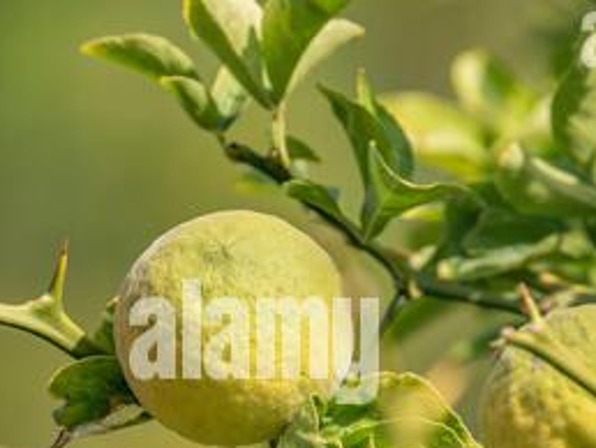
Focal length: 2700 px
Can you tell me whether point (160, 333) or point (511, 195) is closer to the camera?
Point (160, 333) is the nearer one.
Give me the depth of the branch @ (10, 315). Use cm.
It's 45.6 centimeters away.
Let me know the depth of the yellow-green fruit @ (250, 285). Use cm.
Roughly 44.9 centimeters from the viewpoint.
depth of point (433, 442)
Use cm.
45.5 centimeters.
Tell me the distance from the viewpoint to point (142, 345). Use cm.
The depth is 44.9 centimeters.
